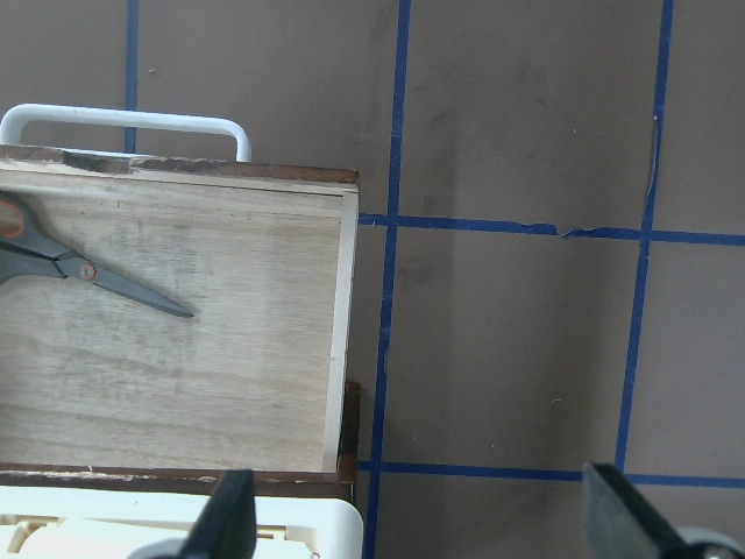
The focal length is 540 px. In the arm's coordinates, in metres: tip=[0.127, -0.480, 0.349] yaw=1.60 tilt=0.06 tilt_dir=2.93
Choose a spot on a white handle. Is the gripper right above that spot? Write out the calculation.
White handle: pixel (27, 113)
Spot straight below the gripper: (386, 326)
Gap right in the picture ≈ -0.237 m
Gap up in the picture ≈ 0.166 m
Picture right, in the arm's axes = (cos(yaw), sin(yaw)) = (cos(1.60), sin(1.60)) = (-0.029, 1.000)
Picture up, in the arm's axes = (-sin(yaw), cos(yaw)) = (-1.000, -0.029)
Move = gap right × picture right + gap up × picture up = -0.237 × (-0.029, 1.000) + 0.166 × (-1.000, -0.029) = (-0.159, -0.242) m
New position = tip + move = (0.127, -0.480) + (-0.159, -0.242) = (-0.032, -0.722) m
Length of the move = √((-0.159)² + (-0.242)²) = 0.290 m
Lined up (within 0.02 m)? 0.290 ≥ 0.02, so no
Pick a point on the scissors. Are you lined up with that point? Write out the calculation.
Scissors: pixel (29, 253)
Spot straight below the gripper: (386, 326)
Gap right in the picture ≈ -0.256 m
Gap up in the picture ≈ 0.074 m
Picture right, in the arm's axes = (cos(yaw), sin(yaw)) = (cos(1.60), sin(1.60)) = (-0.029, 1.000)
Picture up, in the arm's axes = (-sin(yaw), cos(yaw)) = (-1.000, -0.029)
Move = gap right × picture right + gap up × picture up = -0.256 × (-0.029, 1.000) + 0.074 × (-1.000, -0.029) = (-0.067, -0.258) m
New position = tip + move = (0.127, -0.480) + (-0.067, -0.258) = (0.060, -0.738) m
Length of the move = √((-0.067)² + (-0.258)²) = 0.267 m
Lined up (within 0.02 m)? 0.267 ≥ 0.02, so no
